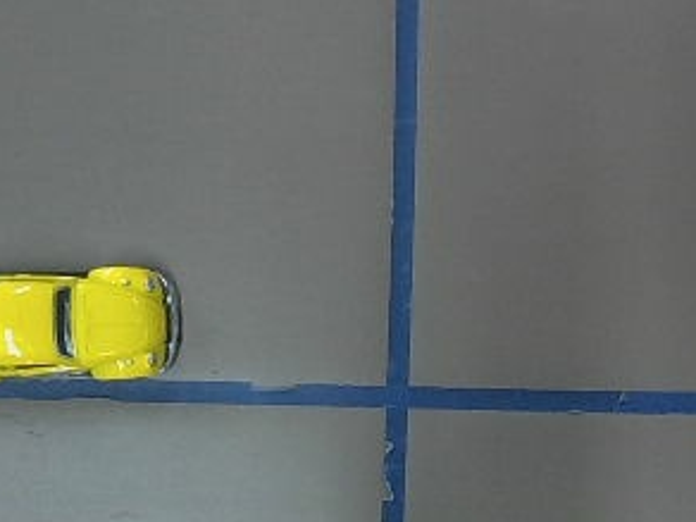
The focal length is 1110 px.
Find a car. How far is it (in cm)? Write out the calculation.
Position in the image: (108, 320)
Edge pixels: (39, 274), (43, 374)
Apparent size = √((43 - 39)² + (374 - 274)²) = 100 px
Physical size ≈ 4.1 cm
Distance from the camera = focal length × physical size / apparent size = 1110 × 4.1 / 100 = 45.5 cm
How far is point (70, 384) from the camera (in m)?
0.485
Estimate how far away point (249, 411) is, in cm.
48.9
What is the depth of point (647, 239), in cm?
49.3
